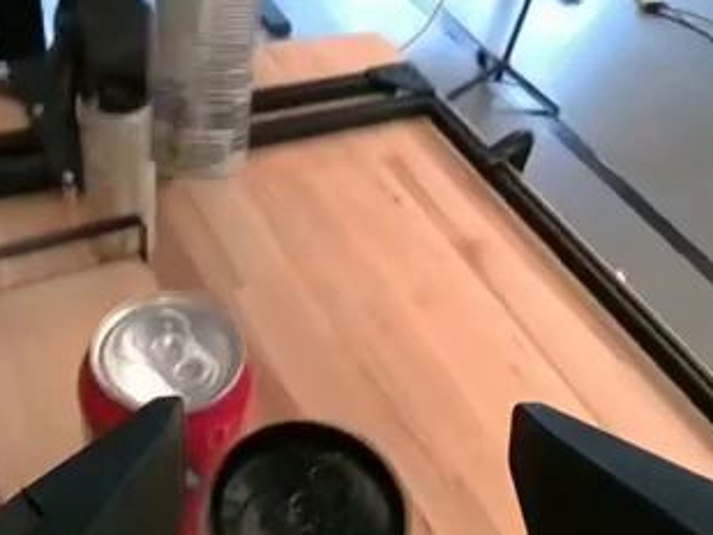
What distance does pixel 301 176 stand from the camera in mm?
776

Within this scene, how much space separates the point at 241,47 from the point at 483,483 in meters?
0.36

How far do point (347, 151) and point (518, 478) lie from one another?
0.73m

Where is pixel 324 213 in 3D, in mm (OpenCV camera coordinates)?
(-33, -53, 742)

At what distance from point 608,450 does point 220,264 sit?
0.60 m

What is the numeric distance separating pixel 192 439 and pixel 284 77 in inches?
26.95

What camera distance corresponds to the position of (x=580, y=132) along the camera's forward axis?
2637 millimetres

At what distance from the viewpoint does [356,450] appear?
0.691 ft

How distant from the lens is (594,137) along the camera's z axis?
264.1 cm

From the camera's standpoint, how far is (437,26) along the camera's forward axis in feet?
9.70

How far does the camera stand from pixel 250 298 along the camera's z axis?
0.65 m

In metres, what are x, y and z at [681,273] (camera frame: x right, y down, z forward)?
(0.921, 0.019, 2.209)

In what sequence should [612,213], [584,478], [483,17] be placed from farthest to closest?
[483,17], [612,213], [584,478]

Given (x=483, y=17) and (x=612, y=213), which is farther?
(x=483, y=17)

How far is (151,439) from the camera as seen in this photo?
0.09 metres

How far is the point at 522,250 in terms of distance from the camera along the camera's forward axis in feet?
2.49

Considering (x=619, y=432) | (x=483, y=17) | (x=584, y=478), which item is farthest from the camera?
(x=483, y=17)

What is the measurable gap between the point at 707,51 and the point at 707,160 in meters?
0.83

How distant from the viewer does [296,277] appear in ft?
2.21

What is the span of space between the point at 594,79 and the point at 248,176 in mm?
2462

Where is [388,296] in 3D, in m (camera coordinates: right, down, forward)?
(0.028, 0.027, 0.680)

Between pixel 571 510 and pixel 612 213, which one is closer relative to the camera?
pixel 571 510

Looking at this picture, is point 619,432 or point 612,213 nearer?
point 619,432
